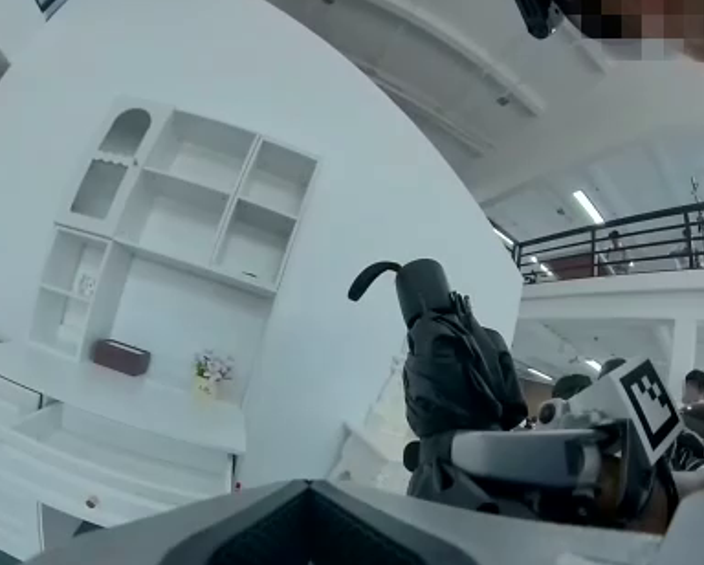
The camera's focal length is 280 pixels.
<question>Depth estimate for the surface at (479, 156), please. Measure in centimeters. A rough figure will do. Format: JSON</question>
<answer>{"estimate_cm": 574}</answer>
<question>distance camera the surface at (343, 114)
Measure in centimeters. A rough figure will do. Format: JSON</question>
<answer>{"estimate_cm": 158}</answer>
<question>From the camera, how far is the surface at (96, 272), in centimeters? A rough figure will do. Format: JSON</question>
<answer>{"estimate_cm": 97}</answer>
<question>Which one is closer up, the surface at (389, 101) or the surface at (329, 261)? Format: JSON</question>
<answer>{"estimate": "surface at (329, 261)"}</answer>
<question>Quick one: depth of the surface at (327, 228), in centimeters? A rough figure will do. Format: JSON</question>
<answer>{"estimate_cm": 142}</answer>
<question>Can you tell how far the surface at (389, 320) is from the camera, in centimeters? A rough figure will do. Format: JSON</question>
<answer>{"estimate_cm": 149}</answer>
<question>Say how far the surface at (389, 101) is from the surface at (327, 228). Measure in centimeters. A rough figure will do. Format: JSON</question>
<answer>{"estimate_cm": 104}</answer>
